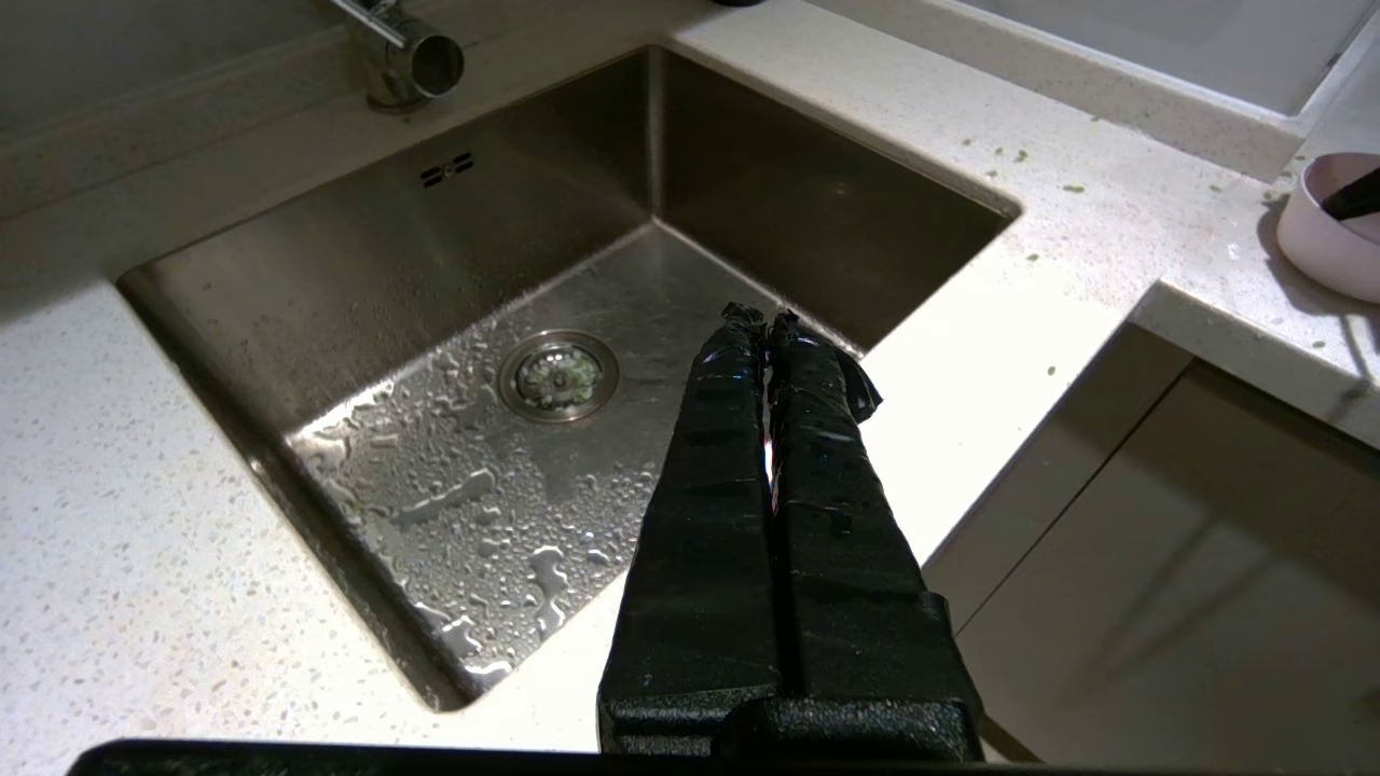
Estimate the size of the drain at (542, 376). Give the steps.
Actual size ≈ 11.3 cm
Opposite edges: (499, 376), (618, 376)
Size in pixels = 618 - 499 = 119 px
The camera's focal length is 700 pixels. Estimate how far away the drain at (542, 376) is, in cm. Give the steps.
Depth = focal length × actual size / size in pixels = 700 × 11.3 / 119 = 66.5 cm
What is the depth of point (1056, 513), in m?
0.679
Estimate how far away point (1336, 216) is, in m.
0.447
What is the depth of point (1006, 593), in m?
0.805
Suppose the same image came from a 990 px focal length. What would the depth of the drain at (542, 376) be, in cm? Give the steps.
Depth = focal length × actual size / size in pixels = 990 × 11.3 / 119 = 94.0 cm
